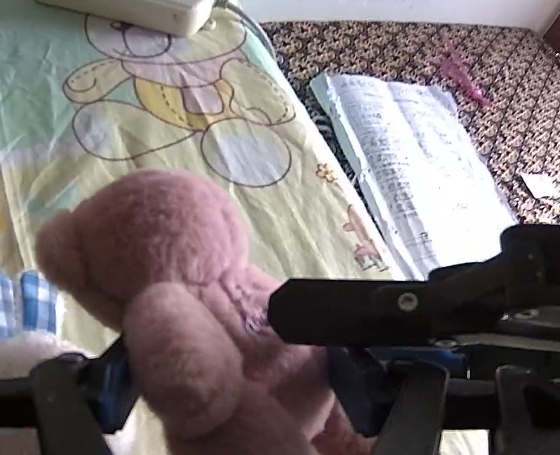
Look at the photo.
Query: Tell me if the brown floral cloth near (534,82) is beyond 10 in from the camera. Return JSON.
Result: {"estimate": true}
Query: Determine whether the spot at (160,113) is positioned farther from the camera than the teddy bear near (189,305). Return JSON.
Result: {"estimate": true}
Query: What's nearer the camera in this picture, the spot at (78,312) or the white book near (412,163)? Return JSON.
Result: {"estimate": "spot at (78,312)"}
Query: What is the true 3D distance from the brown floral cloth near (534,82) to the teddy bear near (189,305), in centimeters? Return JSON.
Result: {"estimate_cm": 91.1}
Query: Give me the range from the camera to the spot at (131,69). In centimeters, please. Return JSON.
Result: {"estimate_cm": 36.3}
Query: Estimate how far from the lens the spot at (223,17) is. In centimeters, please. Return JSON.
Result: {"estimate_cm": 42.5}
